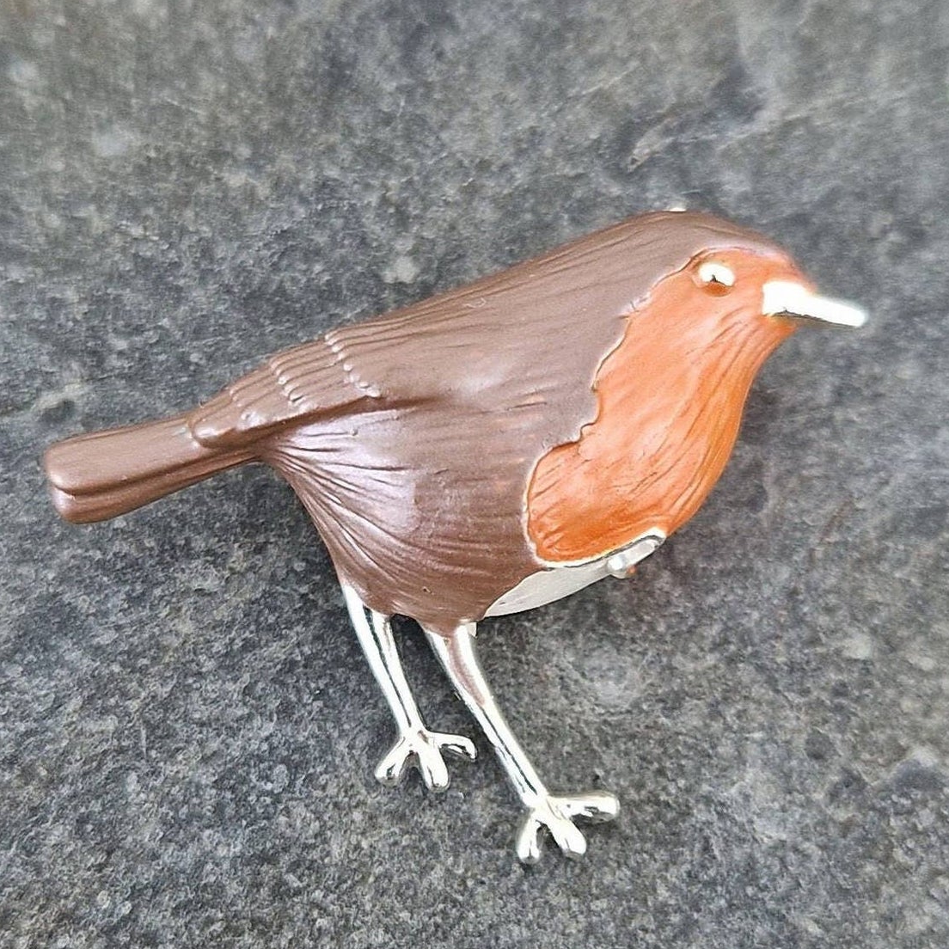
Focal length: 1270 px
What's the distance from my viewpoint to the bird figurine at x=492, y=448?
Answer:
About 0.076 m.
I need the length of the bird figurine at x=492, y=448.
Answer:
About 0.050 m.
